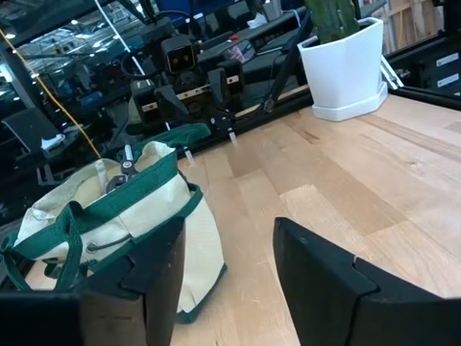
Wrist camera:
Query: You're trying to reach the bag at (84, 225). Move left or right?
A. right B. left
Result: B
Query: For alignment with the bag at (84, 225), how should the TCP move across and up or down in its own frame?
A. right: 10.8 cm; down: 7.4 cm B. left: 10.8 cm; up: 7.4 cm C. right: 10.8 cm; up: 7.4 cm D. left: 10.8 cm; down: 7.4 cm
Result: D
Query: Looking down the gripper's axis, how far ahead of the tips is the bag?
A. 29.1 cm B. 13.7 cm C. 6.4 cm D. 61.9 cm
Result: B
